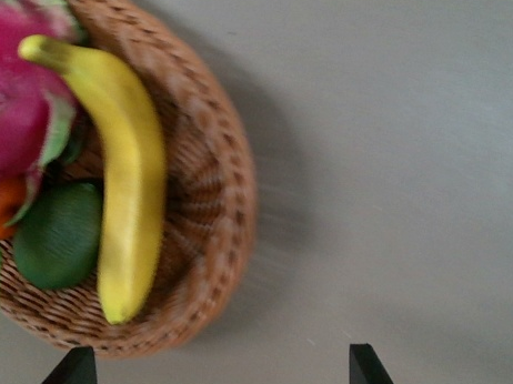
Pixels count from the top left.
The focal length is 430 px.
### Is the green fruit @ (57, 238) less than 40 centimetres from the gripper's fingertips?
Yes

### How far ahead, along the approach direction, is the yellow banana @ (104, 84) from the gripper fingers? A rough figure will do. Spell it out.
Twelve centimetres

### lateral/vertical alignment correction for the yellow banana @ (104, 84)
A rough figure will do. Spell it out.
Eight centimetres to the left / twelve centimetres up

